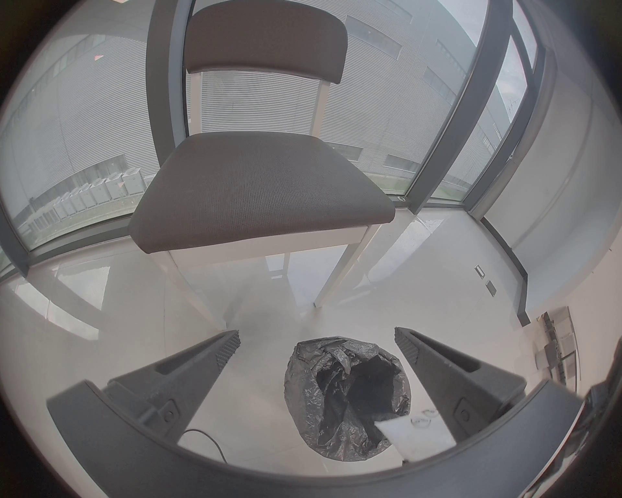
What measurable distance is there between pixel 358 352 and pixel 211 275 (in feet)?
1.80

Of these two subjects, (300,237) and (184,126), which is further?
(184,126)

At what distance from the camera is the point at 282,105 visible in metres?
0.48

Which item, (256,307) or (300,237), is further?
(256,307)

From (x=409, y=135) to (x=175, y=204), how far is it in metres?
1.17

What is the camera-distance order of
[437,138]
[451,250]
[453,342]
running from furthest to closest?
[451,250]
[437,138]
[453,342]

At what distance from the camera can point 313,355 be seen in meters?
0.28

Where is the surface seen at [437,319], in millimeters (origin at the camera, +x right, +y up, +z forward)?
(606, -332, 652)

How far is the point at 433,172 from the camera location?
0.98 metres

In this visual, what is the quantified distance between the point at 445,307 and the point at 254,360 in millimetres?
915

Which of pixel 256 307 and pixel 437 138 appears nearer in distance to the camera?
pixel 256 307

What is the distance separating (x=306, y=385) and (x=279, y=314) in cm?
32.1

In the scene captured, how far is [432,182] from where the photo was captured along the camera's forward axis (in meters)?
1.01

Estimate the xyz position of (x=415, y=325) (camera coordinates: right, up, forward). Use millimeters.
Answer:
(451, -327, 619)

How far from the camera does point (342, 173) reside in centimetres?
28.4

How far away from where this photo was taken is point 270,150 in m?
0.28

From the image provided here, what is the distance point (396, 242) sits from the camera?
3.034 feet

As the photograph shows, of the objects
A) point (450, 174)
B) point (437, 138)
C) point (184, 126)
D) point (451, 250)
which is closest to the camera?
point (184, 126)

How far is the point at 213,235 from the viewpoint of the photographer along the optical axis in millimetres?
160

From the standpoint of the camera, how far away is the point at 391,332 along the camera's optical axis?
581 mm

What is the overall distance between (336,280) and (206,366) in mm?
394

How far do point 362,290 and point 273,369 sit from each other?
0.45 m

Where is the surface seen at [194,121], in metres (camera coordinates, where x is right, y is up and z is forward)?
(-0.295, 0.326, 0.303)
